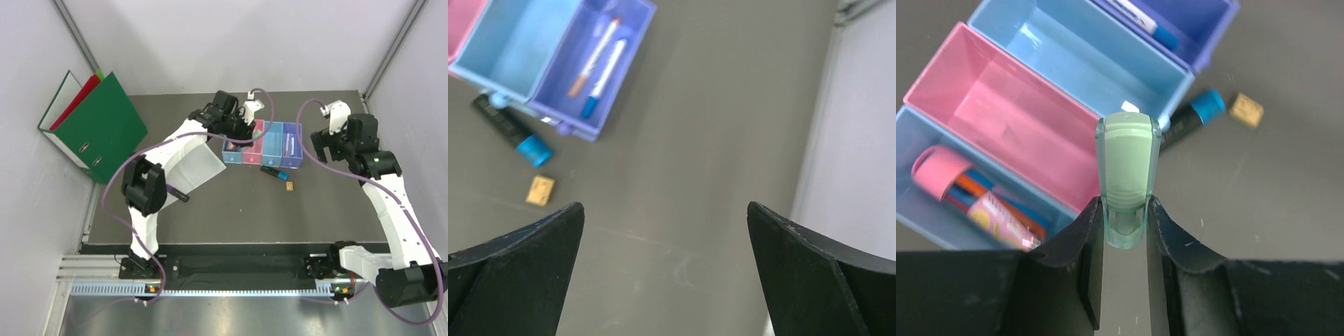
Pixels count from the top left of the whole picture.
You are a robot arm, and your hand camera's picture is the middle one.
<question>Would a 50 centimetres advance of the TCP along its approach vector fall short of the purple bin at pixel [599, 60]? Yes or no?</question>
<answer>No</answer>
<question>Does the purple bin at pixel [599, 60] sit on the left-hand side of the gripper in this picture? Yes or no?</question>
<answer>Yes</answer>
